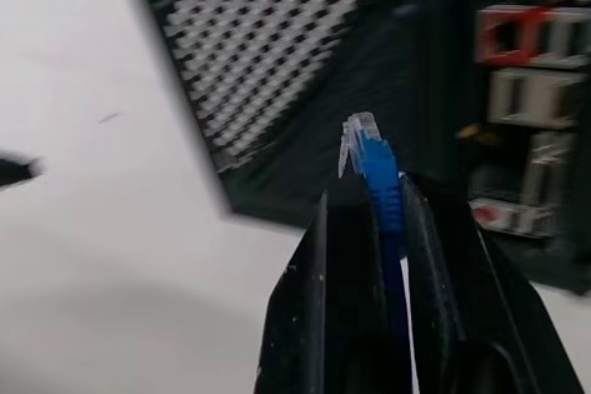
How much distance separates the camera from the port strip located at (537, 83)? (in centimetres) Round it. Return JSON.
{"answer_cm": 16}
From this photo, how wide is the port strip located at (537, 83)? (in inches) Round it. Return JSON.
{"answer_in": 1}
